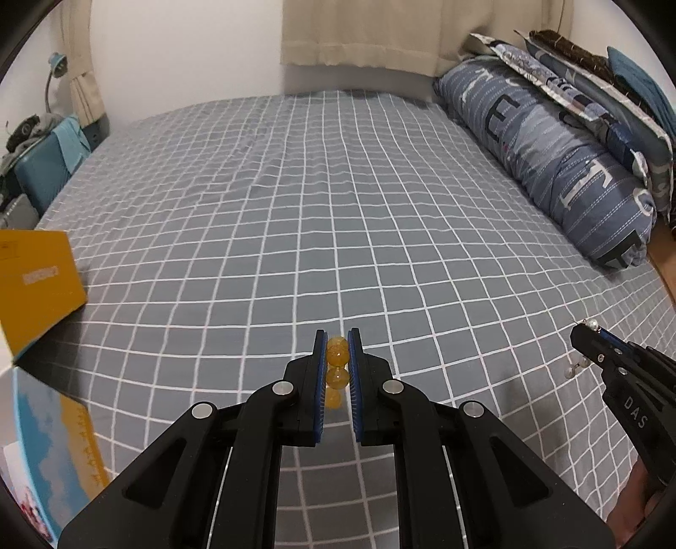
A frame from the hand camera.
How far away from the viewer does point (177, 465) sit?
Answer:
Approximately 4.3 cm.
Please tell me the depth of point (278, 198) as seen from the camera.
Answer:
Roughly 43.3 cm from the viewpoint.
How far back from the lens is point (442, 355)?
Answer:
Around 24.6 cm.
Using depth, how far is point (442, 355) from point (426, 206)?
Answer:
The distance is about 29.3 cm.
